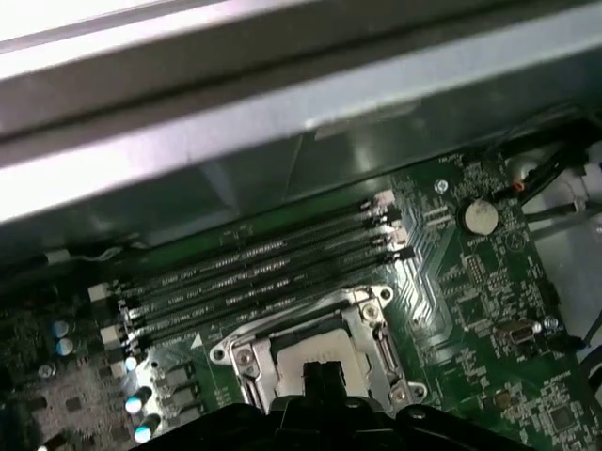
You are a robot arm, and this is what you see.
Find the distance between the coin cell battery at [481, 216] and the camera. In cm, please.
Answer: Approximately 21.1cm.
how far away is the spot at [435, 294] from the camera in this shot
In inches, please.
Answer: Roughly 8.3in from the viewpoint.
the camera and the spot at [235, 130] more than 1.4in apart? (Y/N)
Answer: Y.
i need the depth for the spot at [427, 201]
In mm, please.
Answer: The depth is 215mm.
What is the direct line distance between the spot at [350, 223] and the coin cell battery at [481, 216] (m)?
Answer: Estimated: 0.076m.
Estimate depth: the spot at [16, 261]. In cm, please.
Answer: 13.6cm or so.
